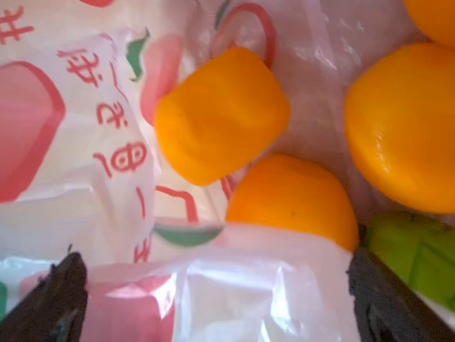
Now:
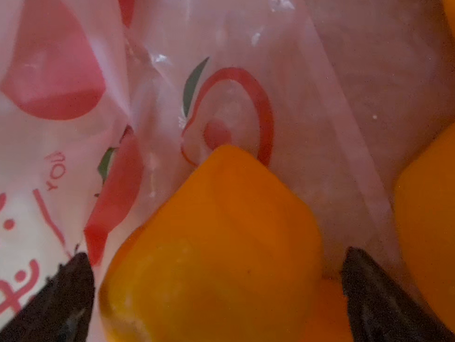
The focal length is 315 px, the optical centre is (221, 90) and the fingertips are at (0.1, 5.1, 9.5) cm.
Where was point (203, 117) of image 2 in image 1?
[227, 33]
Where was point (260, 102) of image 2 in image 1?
[268, 29]
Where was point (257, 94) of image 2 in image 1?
[267, 24]
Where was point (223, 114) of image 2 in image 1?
[242, 33]
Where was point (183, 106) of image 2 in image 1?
[214, 24]
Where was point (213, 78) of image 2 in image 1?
[238, 8]
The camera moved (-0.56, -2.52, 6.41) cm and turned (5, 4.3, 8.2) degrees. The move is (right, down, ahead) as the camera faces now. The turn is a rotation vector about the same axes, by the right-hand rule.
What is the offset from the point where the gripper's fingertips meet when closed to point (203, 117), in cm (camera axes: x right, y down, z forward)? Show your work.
In image 1: (227, 33)
Lens distortion: small, but non-square pixels can throw off triangulation
Depth ≈ 14.6 cm
Right of the camera ≈ -0.8 cm
Down from the camera ≈ 1.1 cm
From the fingertips = (right, down, depth) - fingertips = (-0.8, 1.1, 14.6) - (0.1, 5.1, 9.5) = (-0.9, -4.0, 5.1) cm
If I closed now, would that point be between the fingertips? no
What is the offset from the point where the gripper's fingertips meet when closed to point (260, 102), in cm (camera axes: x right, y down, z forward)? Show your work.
In image 1: (268, 29)
Lens distortion: small, but non-square pixels can throw off triangulation
Depth ≈ 13.8 cm
Right of the camera = (x - centre x) × depth / focal length = (260 - 221) × 13.8 / 315 = 1.7 cm
Down from the camera = (y - centre y) × depth / focal length = (102 - 90) × 13.8 / 315 = 0.5 cm
From the fingertips = (right, down, depth) - fingertips = (1.7, 0.5, 13.8) - (0.1, 5.1, 9.5) = (1.6, -4.6, 4.3) cm
If I closed now, would that point be between the fingertips? no
